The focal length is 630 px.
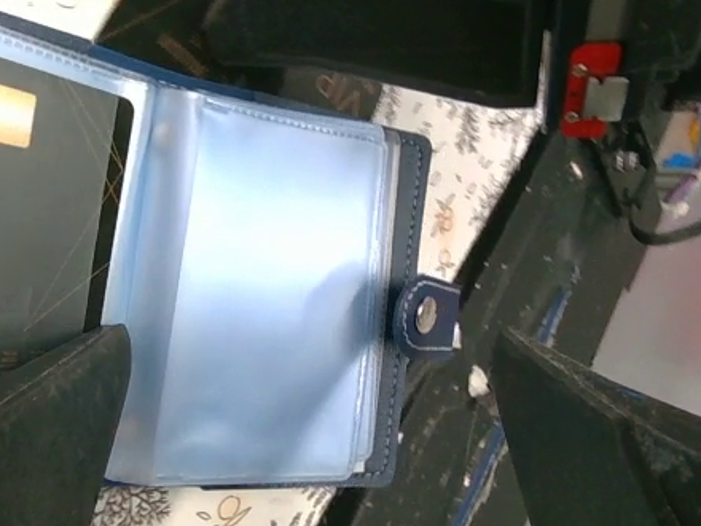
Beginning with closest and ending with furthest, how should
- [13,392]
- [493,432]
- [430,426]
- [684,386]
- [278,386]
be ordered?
[13,392] < [278,386] < [430,426] < [493,432] < [684,386]

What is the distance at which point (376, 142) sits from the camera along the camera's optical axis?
0.578 feet

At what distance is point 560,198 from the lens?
30.6cm

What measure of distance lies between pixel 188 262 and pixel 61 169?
0.036 meters

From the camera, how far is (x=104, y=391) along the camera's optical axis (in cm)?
13.0

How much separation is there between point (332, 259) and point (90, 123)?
70mm

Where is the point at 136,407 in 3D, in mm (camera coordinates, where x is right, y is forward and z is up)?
(-51, 145, -34)

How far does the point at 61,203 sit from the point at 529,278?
22.3 centimetres

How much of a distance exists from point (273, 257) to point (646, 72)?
0.304 feet

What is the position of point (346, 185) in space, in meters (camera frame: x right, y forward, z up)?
(-0.001, 0.171, 0.021)

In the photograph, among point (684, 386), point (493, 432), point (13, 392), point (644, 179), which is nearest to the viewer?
point (13, 392)

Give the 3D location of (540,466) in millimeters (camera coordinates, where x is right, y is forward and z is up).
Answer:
(36, 120, -38)

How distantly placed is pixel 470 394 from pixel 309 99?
150 mm

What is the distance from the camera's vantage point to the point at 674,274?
0.425 meters

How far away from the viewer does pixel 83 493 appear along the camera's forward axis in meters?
0.118

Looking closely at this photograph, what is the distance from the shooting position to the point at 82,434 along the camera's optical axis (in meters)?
0.118

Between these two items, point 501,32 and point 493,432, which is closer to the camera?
point 501,32

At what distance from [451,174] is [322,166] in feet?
0.284

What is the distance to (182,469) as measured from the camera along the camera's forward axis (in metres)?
0.152

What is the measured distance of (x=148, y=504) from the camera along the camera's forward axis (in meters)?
0.162

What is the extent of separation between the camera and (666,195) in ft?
1.288

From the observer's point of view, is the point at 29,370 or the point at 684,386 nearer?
the point at 29,370

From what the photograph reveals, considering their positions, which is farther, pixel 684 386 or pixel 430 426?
pixel 684 386
